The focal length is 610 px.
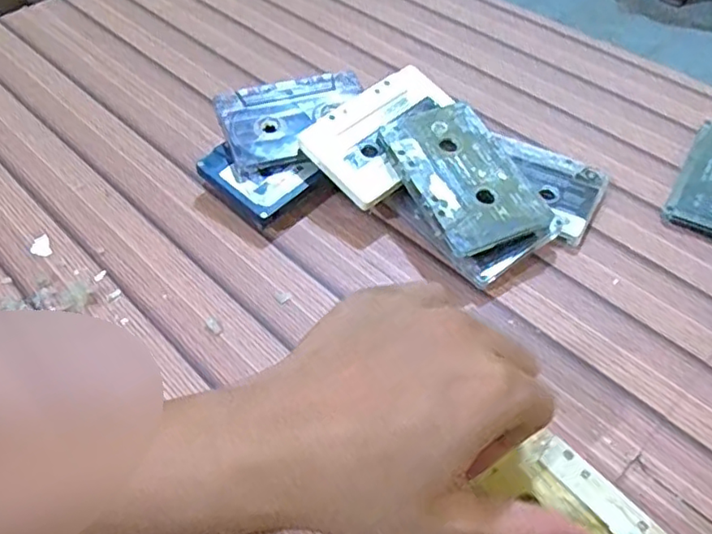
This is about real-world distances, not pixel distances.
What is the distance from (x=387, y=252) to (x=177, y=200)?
0.462 ft

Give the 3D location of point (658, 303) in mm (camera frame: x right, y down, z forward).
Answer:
(167, 20, 348)

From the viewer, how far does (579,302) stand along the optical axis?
0.347 meters

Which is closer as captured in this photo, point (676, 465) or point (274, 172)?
point (676, 465)

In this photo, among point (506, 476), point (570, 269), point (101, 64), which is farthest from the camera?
point (101, 64)

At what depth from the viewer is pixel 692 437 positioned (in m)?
0.297

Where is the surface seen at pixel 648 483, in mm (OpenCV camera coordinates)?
(131, 97, 282)

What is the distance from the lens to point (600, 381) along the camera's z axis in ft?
1.031

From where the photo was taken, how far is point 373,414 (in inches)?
8.37

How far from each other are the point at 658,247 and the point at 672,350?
0.248ft

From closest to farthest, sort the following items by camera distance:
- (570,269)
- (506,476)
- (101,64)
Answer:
(506,476), (570,269), (101,64)

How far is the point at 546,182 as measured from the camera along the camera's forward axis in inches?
15.24

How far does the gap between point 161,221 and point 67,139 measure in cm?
11.3

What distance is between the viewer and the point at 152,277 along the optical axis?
348 millimetres

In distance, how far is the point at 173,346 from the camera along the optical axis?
0.324 metres

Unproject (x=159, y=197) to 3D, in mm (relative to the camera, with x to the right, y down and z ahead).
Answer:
(-129, -46, 392)

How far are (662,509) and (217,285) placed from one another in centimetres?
24.5

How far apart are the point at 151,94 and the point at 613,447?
0.402m

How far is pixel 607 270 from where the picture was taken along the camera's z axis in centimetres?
36.0

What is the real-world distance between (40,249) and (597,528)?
33.2cm

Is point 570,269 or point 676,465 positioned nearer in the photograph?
point 676,465

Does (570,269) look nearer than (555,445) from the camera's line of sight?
No

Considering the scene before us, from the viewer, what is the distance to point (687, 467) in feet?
0.942
